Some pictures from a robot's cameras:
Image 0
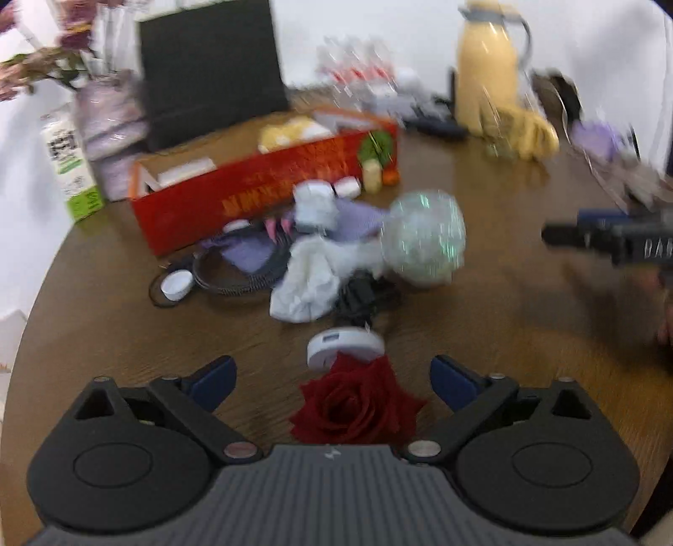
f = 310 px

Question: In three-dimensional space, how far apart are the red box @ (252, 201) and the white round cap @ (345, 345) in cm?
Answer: 22.6 cm

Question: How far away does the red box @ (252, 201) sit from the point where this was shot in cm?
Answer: 31.4 cm

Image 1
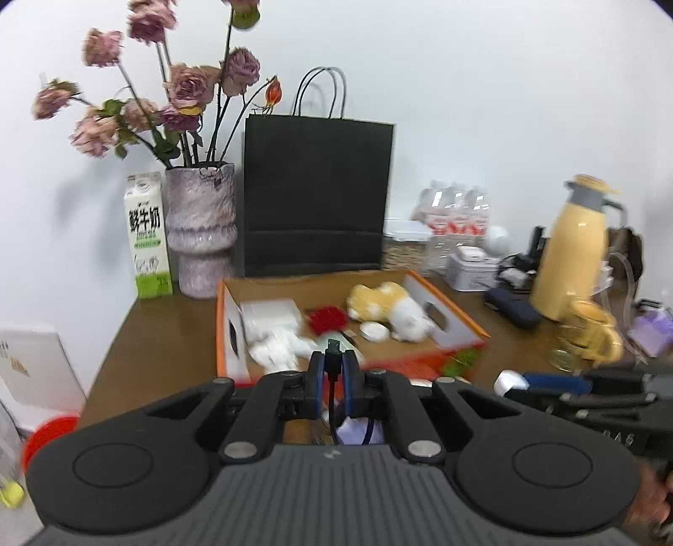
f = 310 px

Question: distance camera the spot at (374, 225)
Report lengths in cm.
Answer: 56.0 cm

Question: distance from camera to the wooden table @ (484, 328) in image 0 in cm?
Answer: 18.6 cm

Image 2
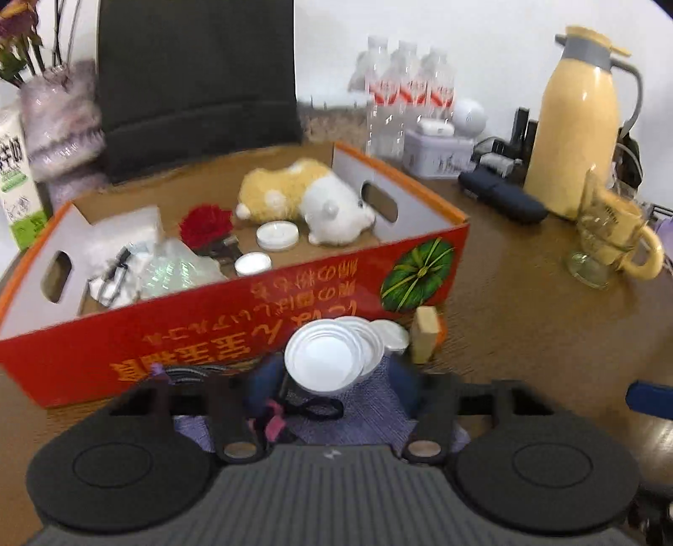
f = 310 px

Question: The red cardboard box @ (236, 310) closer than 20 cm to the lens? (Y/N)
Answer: Y

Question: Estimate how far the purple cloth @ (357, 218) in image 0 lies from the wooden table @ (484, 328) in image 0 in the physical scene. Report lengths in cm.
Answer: 16.1 cm

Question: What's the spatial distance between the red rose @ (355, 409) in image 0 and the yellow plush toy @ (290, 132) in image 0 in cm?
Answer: 44.5 cm

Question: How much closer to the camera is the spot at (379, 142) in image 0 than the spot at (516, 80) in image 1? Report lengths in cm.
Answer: 22.5 cm

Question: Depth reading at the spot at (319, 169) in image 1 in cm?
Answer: 50.0 cm

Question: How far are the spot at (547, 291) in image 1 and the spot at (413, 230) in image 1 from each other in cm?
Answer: 32.2 cm

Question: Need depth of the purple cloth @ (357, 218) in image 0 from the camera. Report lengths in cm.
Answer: 29.6 cm

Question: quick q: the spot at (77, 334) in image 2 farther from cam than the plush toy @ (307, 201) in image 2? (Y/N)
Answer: N

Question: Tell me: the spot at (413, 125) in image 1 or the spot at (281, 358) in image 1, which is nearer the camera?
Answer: The spot at (281, 358) in image 1

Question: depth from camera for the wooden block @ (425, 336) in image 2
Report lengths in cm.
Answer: 17.5 cm

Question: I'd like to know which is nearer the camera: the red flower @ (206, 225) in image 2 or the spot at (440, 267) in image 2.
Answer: The spot at (440, 267) in image 2

